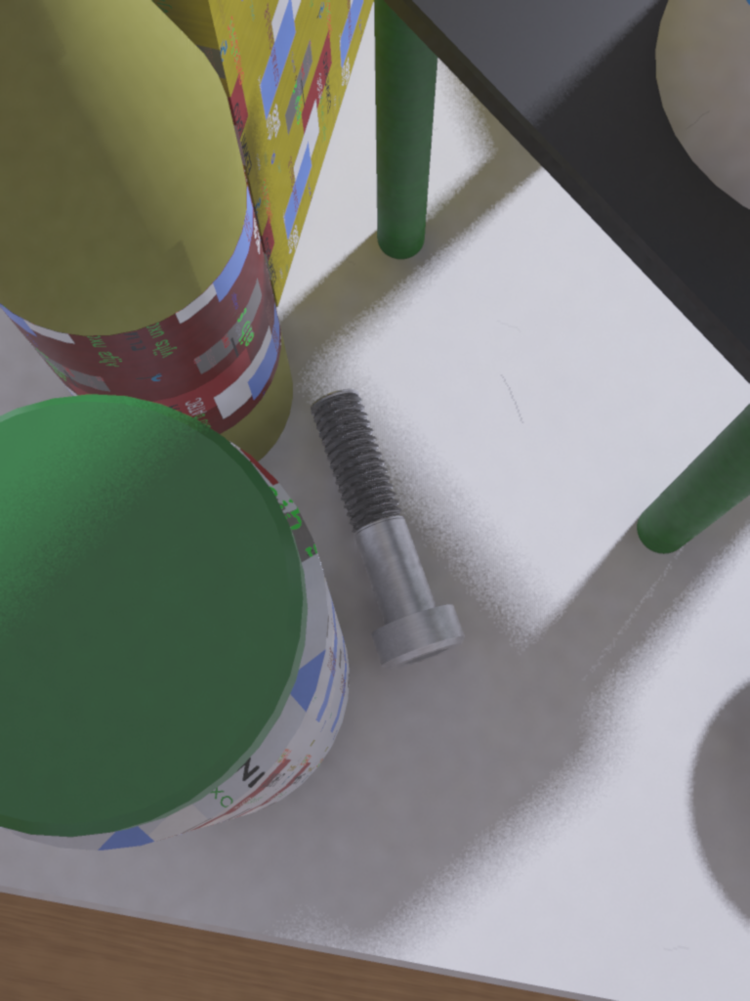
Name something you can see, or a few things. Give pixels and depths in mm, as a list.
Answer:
- jar (153, 628): 170 mm

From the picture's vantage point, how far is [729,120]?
193mm

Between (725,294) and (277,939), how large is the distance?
0.21 metres

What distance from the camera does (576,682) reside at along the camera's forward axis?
12.23 inches

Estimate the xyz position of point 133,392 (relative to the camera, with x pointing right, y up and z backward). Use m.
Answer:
(-0.056, 0.025, -0.247)

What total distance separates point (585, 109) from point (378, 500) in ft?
0.42

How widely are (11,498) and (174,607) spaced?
33 millimetres

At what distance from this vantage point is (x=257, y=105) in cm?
25.7

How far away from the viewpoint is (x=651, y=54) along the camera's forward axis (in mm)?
217

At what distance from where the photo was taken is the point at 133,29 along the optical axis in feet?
0.56

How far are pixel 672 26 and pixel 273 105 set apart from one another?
0.11m

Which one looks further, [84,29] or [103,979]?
[103,979]

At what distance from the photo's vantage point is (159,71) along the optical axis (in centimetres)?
17.7

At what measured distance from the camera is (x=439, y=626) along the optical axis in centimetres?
29.2

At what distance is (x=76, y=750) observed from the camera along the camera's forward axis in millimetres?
165

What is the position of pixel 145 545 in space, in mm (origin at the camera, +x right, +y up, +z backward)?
(-37, -7, -173)

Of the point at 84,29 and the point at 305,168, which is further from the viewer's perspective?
the point at 305,168

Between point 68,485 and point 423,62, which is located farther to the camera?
point 423,62
